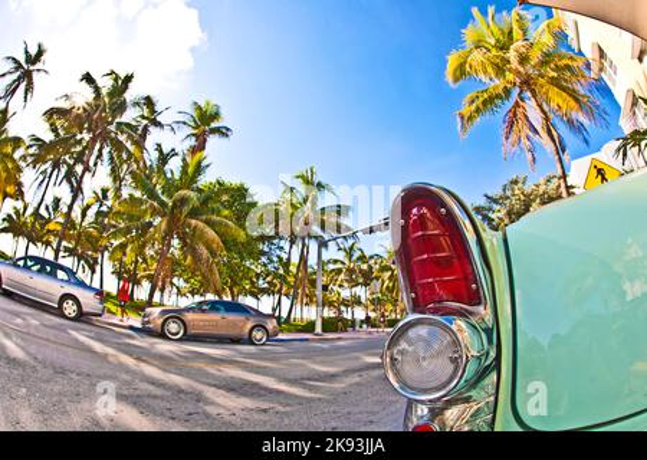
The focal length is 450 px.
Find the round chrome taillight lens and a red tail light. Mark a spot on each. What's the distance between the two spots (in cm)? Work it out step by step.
Round chrome taillight lens: at (424, 358), depth ~ 66.6 cm
Red tail light: at (436, 255), depth ~ 70.3 cm
Offset across the image ~ 15.5 cm
Depth offset = 70.3 - 66.6 = 3.7 cm
Total distance = sqrt(offset across the image**2 + depth offset**2) = sqrt(15.5**2 + 3.7**2) = 15.9 cm
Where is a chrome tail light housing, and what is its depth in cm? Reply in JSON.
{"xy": [443, 314], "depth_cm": 67.5}
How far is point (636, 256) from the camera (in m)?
0.640
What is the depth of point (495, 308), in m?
0.669
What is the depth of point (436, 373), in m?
0.663
